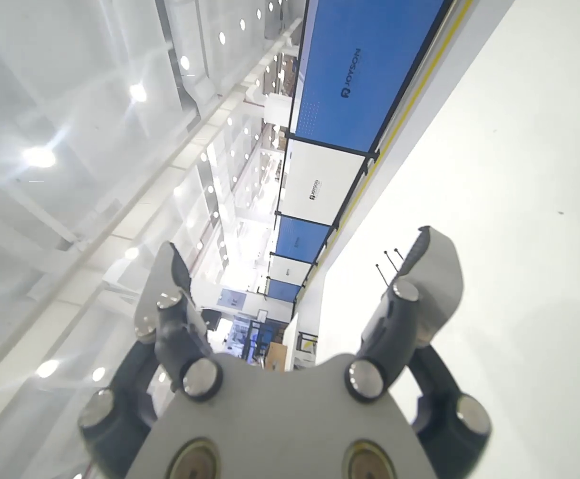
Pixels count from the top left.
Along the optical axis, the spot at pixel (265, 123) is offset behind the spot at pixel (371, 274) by 411 cm.
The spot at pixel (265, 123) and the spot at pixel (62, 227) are 382 cm apart.
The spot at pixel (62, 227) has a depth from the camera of 281 cm.
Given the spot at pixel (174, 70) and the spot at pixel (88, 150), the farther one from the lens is the spot at pixel (174, 70).
